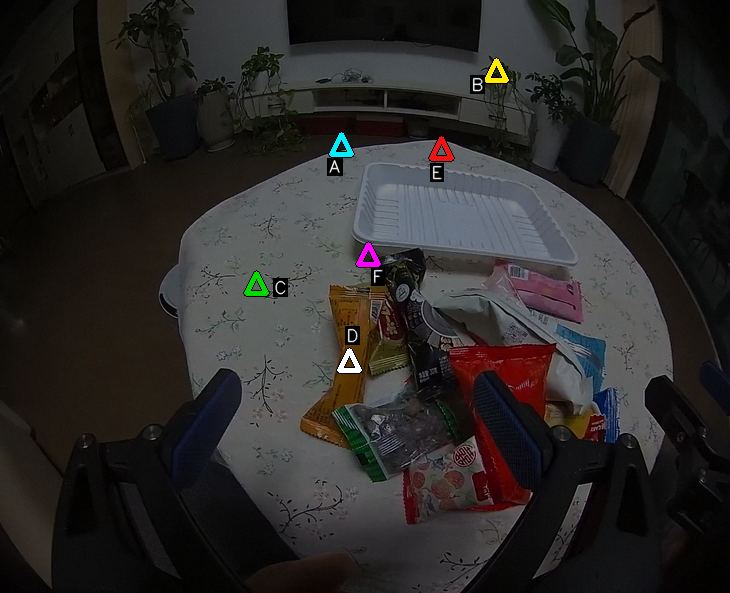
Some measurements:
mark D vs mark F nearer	Mark D.
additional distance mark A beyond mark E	1.190 meters.
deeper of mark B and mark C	Mark B.
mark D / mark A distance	1.862 meters.
